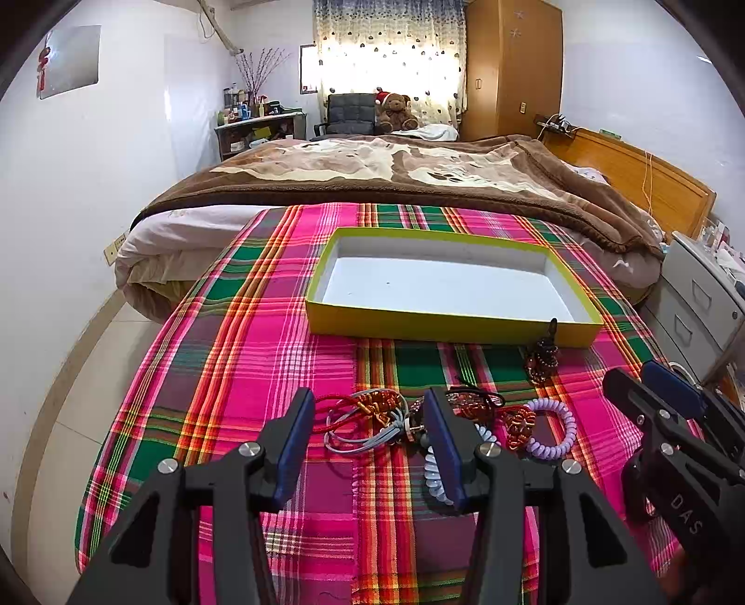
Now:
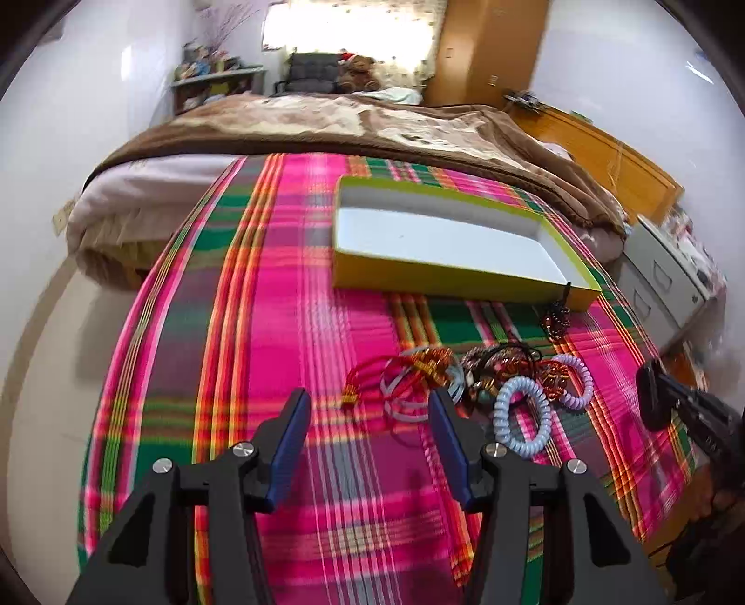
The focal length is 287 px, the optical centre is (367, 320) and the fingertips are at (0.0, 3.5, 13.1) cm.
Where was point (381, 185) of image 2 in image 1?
[379, 234]
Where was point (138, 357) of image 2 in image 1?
[152, 380]
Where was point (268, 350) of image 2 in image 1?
[246, 383]
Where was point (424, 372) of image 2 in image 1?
[369, 412]
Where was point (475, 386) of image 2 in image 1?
[413, 430]
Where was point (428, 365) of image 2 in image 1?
[372, 407]
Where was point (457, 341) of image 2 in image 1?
[416, 385]
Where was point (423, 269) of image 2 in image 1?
[393, 316]
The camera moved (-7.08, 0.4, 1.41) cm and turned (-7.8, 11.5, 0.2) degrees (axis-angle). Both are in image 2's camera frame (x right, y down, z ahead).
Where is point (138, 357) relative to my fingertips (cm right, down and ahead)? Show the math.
Match in image 1: (152, 380)
Lens distortion: too large to triangulate
Depth by eye ≈ 14.5 cm
Right of the camera ≈ -15.3 cm
Down from the camera ≈ 2.5 cm
Offset = (right, down, depth) - fingertips = (-15.3, 2.5, 14.5) - (0.0, 3.5, 13.1) = (-15.3, -1.0, 1.4) cm
Between the fingers? no
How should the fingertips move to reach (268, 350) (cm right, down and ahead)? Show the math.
Match in image 1: (246, 383)
Lens distortion: too large to triangulate
Depth by eye ≈ 17.1 cm
Right of the camera ≈ -6.2 cm
Down from the camera ≈ 1.9 cm
Offset = (right, down, depth) - fingertips = (-6.2, 1.9, 17.1) - (0.0, 3.5, 13.1) = (-6.2, -1.6, 4.0) cm
Between the fingers? no
